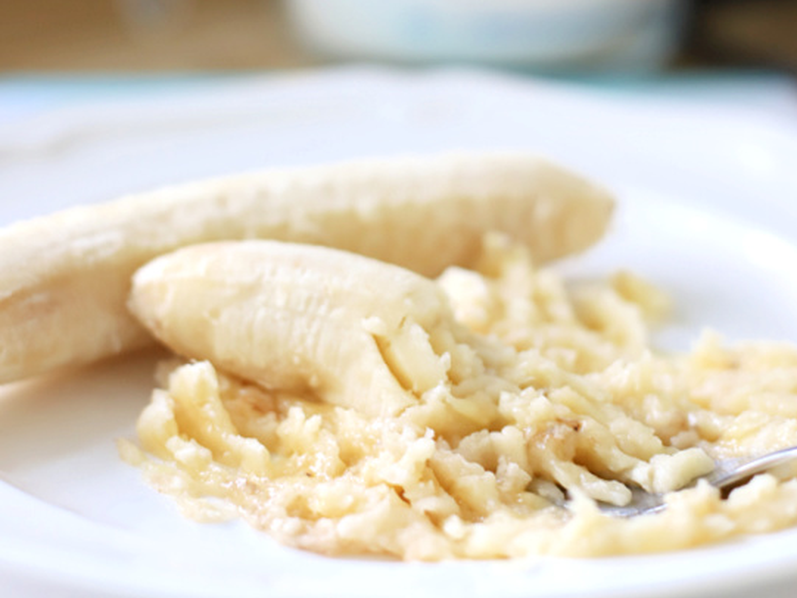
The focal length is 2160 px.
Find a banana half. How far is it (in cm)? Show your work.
Location: (301, 320)
Endpoints: (133, 285), (448, 355)
Apparent span = √((448 - 133)² + (355 - 285)²) = 323 px
Real span ≈ 5.8 cm
Distance = focal length × real span / apparent span = 2160 × 5.8 / 323 = 38.8 cm
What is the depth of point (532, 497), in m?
0.367
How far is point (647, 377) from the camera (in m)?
0.391
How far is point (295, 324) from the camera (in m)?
0.384
